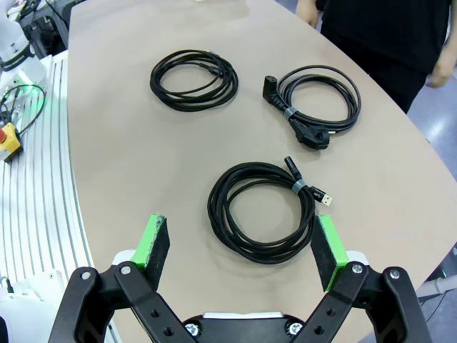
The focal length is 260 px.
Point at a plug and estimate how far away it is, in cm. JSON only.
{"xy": [315, 137], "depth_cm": 35.8}
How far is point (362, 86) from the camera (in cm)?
45.0
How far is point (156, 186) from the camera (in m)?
0.348
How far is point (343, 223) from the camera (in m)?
0.322
